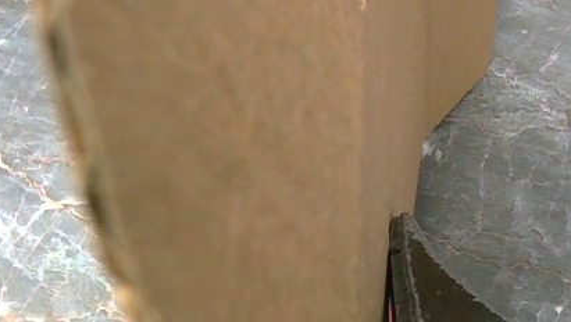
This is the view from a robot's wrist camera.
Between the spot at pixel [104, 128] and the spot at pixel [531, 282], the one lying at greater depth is the spot at pixel [531, 282].
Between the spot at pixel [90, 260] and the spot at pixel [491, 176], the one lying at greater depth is the spot at pixel [90, 260].
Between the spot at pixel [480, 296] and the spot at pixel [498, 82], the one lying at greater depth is the spot at pixel [498, 82].
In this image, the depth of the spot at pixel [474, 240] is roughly 231 millimeters.
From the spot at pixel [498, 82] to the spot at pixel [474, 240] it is 75 millimeters.
